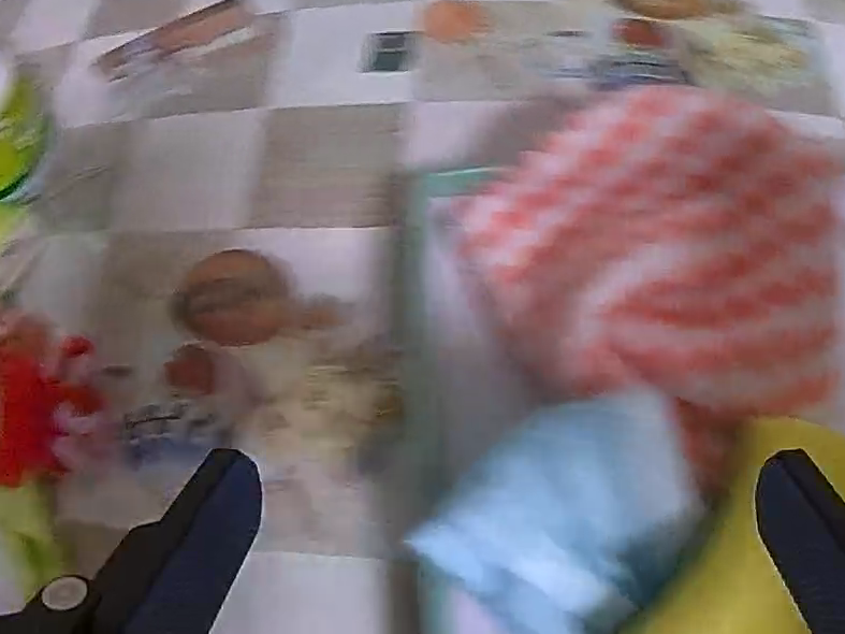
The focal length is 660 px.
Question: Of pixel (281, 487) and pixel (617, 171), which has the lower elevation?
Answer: It's pixel (281, 487).

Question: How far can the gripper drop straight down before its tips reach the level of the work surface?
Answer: The tips are 8.8 cm up.

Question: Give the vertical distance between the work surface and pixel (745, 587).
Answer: Its height is 5.1 cm.

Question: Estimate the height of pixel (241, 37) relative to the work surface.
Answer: It's 0.0 cm up.

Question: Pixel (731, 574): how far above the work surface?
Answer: Its height is 5.1 cm.

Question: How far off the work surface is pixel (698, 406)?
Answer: Its height is 2.7 cm.

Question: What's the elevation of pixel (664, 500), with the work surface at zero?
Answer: It's 3.2 cm up.

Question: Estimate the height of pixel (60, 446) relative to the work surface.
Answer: It's 1.9 cm up.

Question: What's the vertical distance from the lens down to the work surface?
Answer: It's 22.2 cm up.

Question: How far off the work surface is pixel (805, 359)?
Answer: It's 3.5 cm up.

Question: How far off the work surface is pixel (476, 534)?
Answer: Its height is 4.8 cm.

